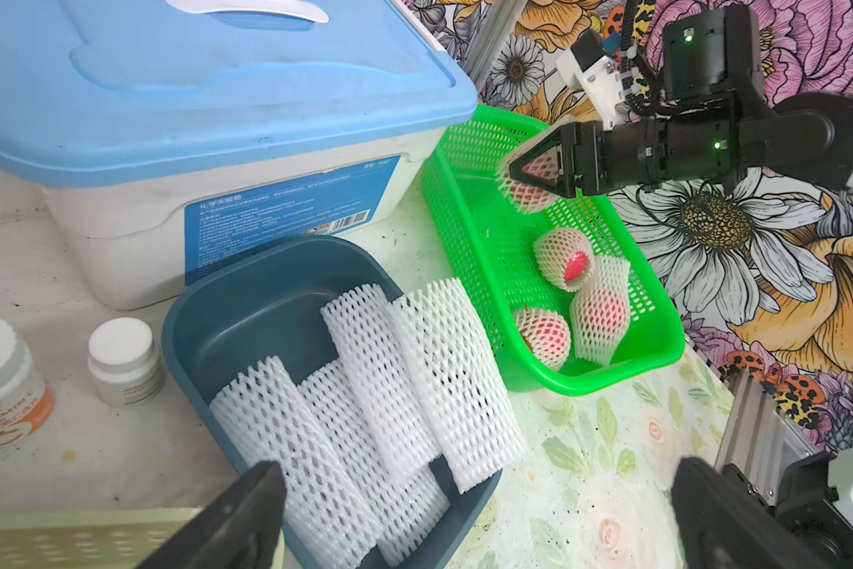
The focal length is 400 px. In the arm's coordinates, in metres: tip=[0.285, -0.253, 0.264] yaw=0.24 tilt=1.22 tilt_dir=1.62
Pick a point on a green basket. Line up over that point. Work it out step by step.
Green basket: at (470, 227)
Going straight down, the gripper lands at: (320, 565)
Error right in the image ≈ 0.074 m
Error up in the image ≈ 0.259 m
Image right, in the arm's axes = (cos(yaw), sin(yaw)) = (cos(0.24), sin(0.24)) = (0.971, 0.238)
Image up, in the arm's axes = (-sin(yaw), cos(yaw)) = (-0.238, 0.971)
Move = error right × image right + error up × image up = 0.074 × (0.971, 0.238) + 0.259 × (-0.238, 0.971) = (0.010, 0.269) m
New position = tip + move = (0.285, -0.253) + (0.010, 0.269) = (0.295, 0.016) m
Distance to move = √(0.010² + 0.269²) = 0.269 m
Lined up before the move (within 0.02 m)? 0.269 ≥ 0.02, so no
